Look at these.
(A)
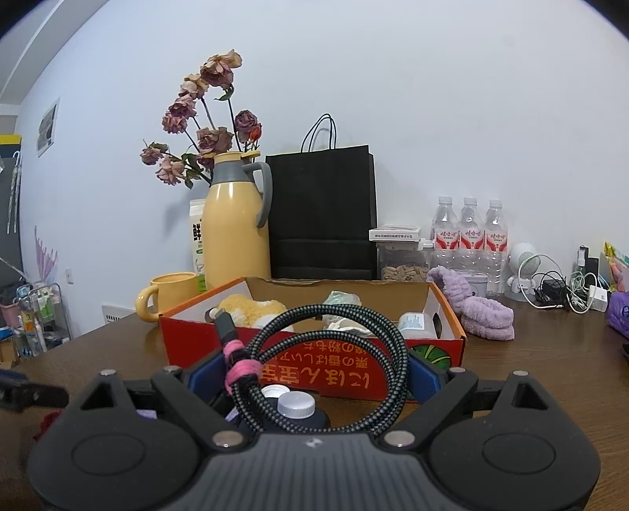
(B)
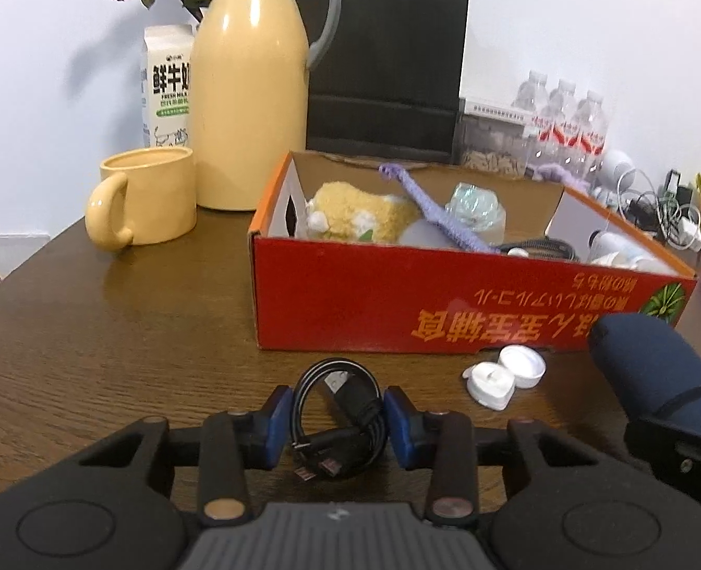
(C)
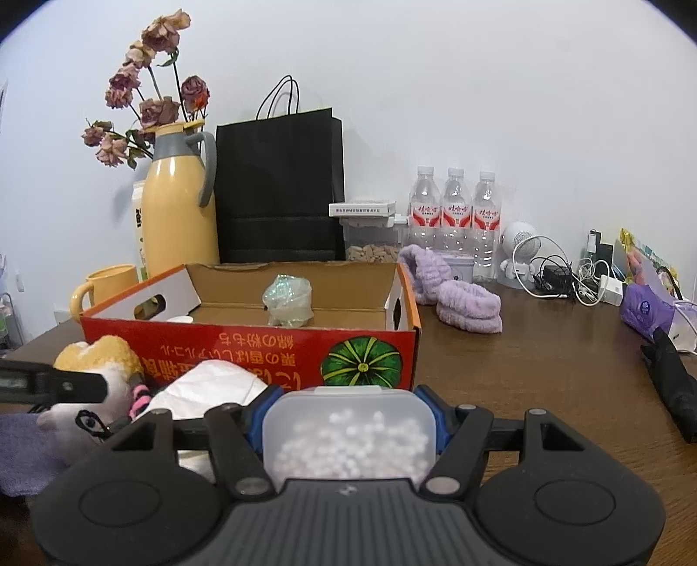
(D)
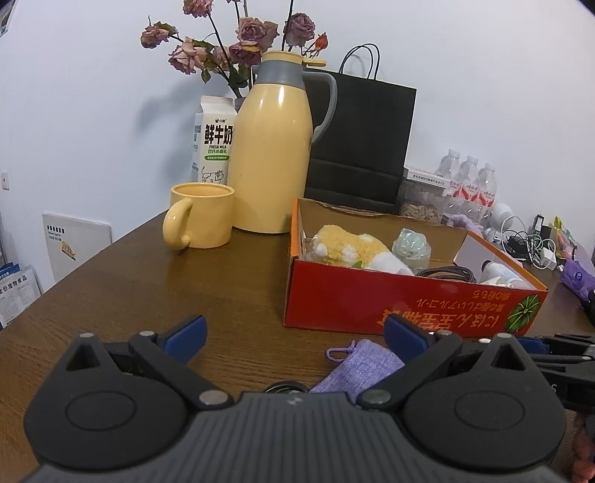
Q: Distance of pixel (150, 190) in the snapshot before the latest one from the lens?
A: 44 cm
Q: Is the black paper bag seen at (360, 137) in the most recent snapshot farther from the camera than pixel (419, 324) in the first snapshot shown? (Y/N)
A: Y
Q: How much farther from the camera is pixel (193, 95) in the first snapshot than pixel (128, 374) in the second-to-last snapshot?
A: 34 cm
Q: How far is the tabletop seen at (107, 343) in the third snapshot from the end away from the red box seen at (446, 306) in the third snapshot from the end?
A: 20 cm
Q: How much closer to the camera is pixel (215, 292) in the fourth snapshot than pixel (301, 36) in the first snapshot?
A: 34 cm
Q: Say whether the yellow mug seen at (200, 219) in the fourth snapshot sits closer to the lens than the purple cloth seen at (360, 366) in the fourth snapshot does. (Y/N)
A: N
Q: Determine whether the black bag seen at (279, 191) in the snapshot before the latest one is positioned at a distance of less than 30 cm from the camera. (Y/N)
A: N
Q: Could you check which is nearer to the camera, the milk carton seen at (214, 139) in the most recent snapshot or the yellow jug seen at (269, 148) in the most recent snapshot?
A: the yellow jug
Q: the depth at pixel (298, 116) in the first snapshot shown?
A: 69 cm
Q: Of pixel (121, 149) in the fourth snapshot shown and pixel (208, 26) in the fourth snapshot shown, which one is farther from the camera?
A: pixel (121, 149) in the fourth snapshot shown
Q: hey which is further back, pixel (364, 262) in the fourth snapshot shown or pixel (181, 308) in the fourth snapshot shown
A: pixel (364, 262) in the fourth snapshot shown
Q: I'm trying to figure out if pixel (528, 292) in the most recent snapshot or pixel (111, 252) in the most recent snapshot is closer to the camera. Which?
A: pixel (528, 292) in the most recent snapshot
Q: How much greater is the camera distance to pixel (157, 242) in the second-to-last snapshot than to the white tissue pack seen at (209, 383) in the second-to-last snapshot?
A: 26 cm
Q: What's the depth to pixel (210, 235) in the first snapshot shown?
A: 54 cm
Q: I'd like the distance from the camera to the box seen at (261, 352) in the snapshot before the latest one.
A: 23 cm
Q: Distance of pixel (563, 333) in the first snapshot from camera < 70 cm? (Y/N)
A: Y
